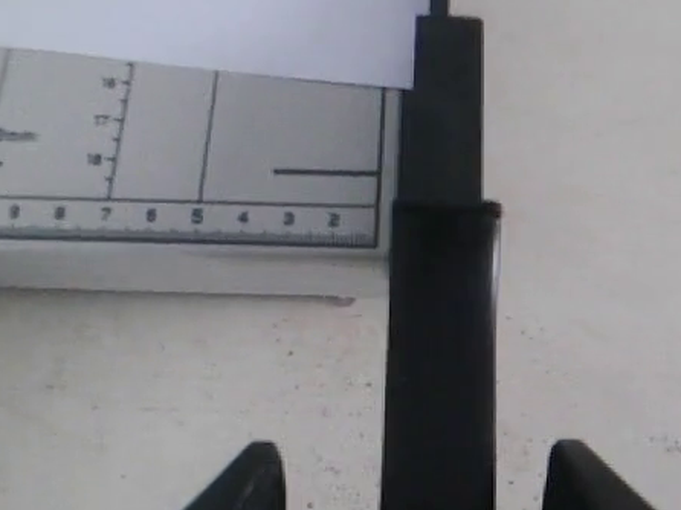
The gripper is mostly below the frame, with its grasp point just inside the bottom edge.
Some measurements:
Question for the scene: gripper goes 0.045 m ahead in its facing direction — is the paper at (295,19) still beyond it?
Yes.
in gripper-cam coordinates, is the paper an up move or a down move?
Up.
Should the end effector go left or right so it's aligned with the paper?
Left.
